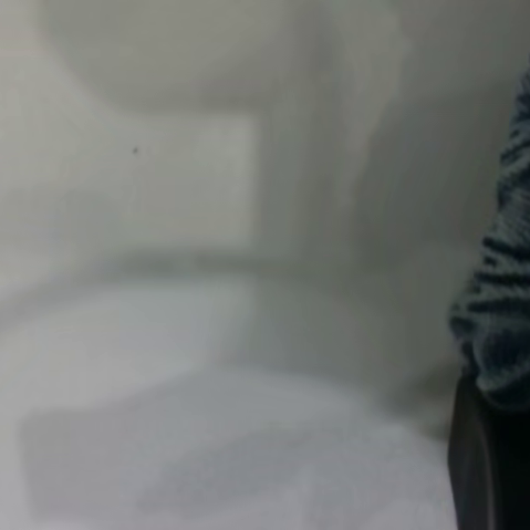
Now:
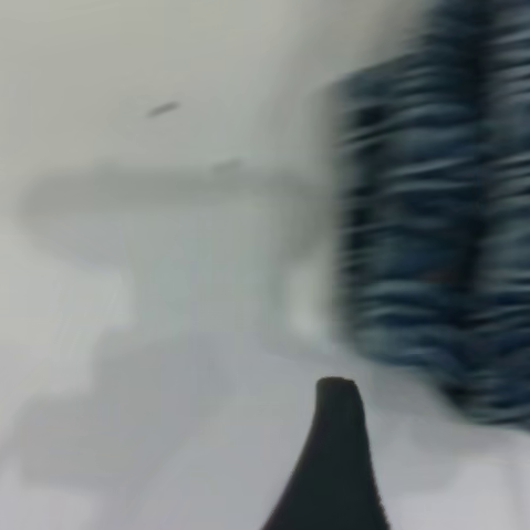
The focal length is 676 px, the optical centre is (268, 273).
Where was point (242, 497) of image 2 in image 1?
out of view
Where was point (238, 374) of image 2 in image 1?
out of view
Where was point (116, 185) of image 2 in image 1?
out of view
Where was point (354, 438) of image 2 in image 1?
on the gripper
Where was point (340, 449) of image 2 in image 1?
on the gripper
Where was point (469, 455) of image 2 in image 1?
out of view
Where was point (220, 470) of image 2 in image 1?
out of view
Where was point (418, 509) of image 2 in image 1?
out of view
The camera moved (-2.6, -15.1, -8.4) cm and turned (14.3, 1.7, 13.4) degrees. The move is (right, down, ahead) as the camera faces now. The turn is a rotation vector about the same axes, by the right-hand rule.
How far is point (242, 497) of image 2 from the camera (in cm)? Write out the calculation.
In image 1: out of view, so can't triangulate
Estimated depth: about 29.8 cm
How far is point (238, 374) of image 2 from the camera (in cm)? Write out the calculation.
In image 1: out of view, so can't triangulate
Estimated depth: about 30.3 cm
